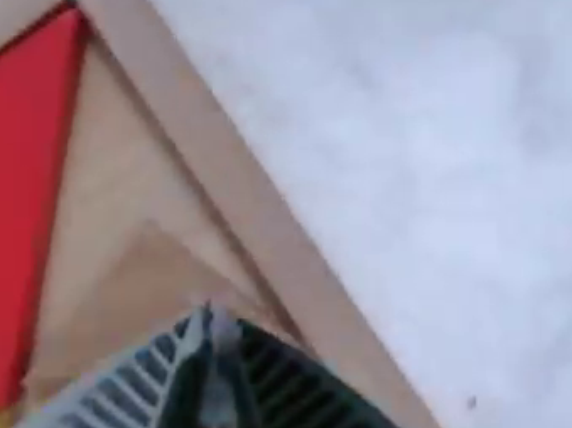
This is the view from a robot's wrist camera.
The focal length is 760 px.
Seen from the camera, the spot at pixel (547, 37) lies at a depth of 0.130 m.
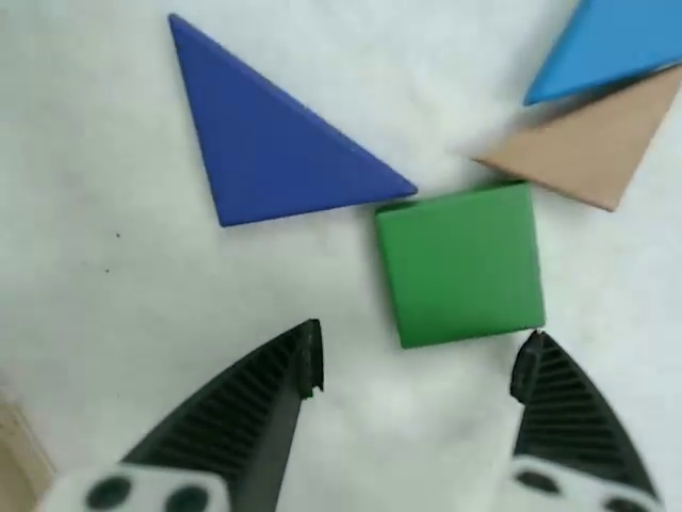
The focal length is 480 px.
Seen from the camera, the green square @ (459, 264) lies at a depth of 0.111 m.
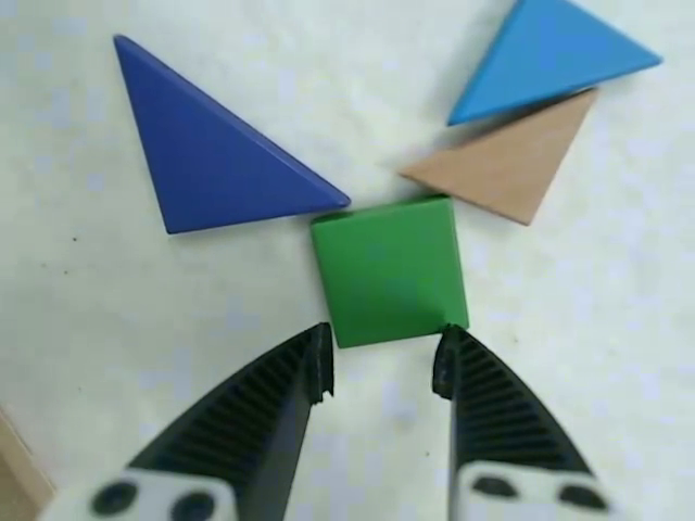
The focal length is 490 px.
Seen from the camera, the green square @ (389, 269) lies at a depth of 0.123 m.
